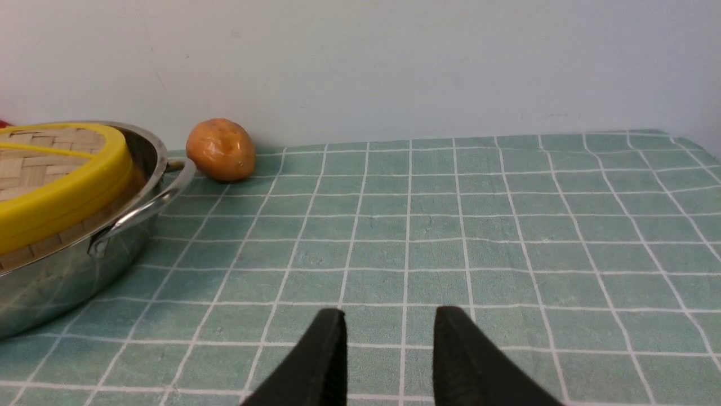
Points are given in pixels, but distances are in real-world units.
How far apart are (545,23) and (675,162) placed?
18.0 cm

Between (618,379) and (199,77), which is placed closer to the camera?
(618,379)

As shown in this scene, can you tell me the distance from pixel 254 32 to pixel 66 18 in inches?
7.53

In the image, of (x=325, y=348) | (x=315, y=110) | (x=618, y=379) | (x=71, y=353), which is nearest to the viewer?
(x=325, y=348)

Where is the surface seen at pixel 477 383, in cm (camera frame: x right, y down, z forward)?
(1.7, 2.7, 8.2)

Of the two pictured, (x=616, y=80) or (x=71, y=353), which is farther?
(x=616, y=80)

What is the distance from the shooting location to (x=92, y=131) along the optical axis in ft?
1.374

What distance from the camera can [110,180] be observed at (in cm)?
36.6

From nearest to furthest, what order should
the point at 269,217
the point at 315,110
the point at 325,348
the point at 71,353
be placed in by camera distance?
the point at 325,348 → the point at 71,353 → the point at 269,217 → the point at 315,110

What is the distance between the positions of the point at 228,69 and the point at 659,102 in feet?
1.460

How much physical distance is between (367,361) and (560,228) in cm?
20.3

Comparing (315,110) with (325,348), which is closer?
(325,348)

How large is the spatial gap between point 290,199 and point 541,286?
24.3 cm

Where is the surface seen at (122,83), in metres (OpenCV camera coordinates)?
(-0.267, -0.138, 0.552)

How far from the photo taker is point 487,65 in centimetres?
51.3

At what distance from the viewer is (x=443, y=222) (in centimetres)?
43.1

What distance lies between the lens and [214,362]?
31.8 centimetres

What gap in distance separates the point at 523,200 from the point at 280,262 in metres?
0.219

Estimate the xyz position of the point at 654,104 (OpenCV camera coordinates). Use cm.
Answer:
(28.9, -11.0, 52.6)

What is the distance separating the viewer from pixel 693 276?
348 millimetres

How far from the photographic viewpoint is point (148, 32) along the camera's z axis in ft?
1.696

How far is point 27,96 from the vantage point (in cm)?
56.8

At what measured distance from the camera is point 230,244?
1.411 ft
